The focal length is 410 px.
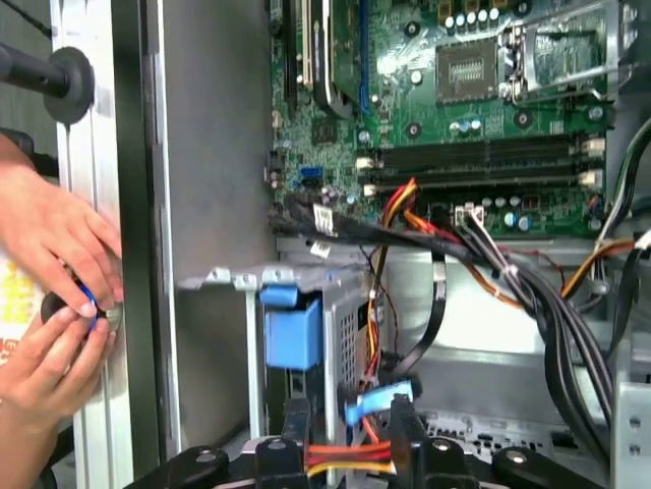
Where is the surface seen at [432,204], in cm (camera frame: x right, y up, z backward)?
(7.8, 3.1, -28.7)

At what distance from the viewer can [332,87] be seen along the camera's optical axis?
256 mm

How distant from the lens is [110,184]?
437 millimetres

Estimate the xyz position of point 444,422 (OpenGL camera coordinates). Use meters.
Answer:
(0.094, -0.135, -0.312)

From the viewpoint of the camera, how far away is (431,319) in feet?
0.873

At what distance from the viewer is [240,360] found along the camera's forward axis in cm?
30.0

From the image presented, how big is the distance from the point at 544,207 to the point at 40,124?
1.748m

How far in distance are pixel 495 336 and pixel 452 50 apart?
0.212 m

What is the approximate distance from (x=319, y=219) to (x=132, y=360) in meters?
0.131

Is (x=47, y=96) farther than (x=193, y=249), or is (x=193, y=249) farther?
(x=47, y=96)

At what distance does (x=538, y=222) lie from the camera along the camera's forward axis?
0.897 feet

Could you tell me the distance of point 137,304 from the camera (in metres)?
0.203

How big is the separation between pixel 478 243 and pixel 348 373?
10.7cm

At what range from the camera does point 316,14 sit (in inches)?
9.83

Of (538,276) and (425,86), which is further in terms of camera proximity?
(425,86)

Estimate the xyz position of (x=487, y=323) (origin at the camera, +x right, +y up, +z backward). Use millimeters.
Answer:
(125, -57, -306)

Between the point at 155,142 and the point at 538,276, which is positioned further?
the point at 538,276

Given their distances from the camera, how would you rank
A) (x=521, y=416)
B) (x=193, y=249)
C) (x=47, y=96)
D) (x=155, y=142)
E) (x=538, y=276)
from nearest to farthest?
(x=155, y=142) → (x=538, y=276) → (x=193, y=249) → (x=521, y=416) → (x=47, y=96)

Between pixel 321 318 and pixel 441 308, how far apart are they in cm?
9.5

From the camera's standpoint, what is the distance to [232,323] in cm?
29.3

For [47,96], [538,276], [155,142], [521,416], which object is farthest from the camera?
[47,96]

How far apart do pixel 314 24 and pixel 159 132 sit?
12.4cm

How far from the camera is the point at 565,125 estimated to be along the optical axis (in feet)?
0.869
